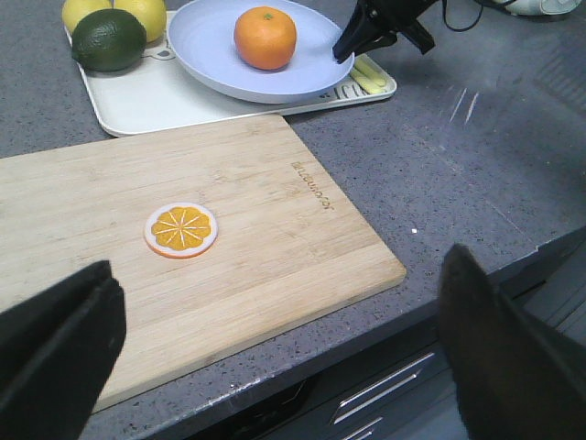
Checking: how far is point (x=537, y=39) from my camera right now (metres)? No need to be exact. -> Approximately 0.81 m.
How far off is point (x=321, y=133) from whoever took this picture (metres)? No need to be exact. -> The depth is 0.51 m.
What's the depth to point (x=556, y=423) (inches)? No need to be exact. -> It's 3 in away.
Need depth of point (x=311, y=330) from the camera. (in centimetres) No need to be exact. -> 33 cm.
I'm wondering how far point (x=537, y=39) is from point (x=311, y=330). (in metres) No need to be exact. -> My estimate is 0.74 m.
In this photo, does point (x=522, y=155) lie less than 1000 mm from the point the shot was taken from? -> Yes
